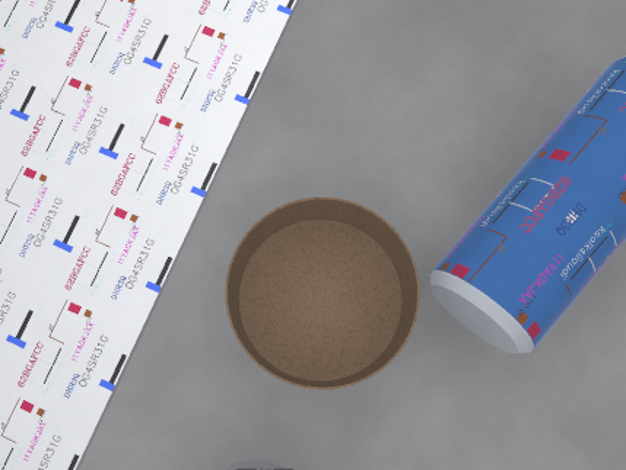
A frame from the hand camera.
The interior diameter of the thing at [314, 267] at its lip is 8.1 centimetres.
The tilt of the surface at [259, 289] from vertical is 90°.
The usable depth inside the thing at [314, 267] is 3.2 centimetres.
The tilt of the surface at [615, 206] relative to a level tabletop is 22°.
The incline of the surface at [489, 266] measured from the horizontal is 27°.
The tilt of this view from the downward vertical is 12°.
